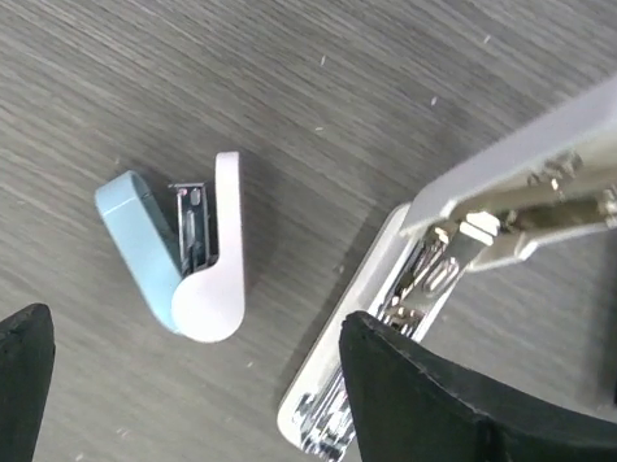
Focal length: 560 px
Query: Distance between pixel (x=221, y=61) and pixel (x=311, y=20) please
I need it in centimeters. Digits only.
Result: 3.5
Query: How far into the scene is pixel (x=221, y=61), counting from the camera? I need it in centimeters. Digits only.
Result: 20.7
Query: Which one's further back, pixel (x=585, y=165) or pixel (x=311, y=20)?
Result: pixel (x=311, y=20)
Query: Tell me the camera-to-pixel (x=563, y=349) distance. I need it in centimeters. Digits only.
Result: 23.5
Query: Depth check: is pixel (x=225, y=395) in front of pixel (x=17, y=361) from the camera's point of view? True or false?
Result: false
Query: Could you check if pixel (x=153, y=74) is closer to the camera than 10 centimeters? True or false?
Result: false
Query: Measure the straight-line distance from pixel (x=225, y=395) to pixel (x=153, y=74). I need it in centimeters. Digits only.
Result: 13.0
